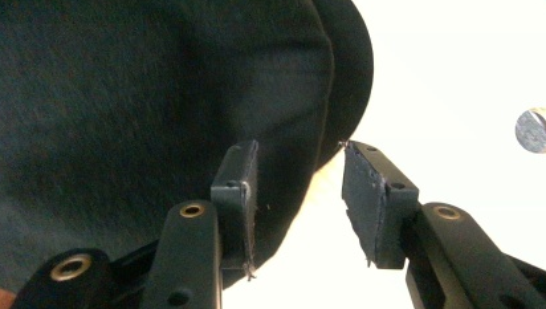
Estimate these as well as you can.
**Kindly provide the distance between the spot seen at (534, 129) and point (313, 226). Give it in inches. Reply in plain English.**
10.2 inches or so.

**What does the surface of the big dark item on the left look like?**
Plain, slightly fuzzy woven fabric

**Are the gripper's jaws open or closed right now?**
Open

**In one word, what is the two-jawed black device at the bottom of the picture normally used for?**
Grasping

